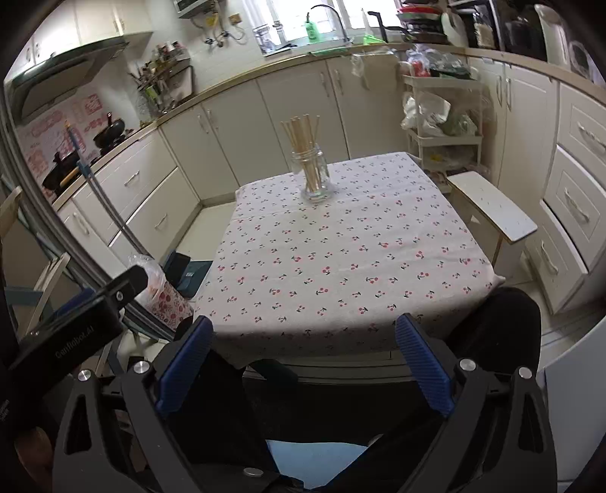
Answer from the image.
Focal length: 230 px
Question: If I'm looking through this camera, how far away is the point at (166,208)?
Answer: Maybe 129.0 cm.

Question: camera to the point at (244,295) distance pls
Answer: I'd estimate 39.3 cm.

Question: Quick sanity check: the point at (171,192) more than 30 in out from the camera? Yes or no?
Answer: yes

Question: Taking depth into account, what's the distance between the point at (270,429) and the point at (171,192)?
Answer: About 145.0 cm.

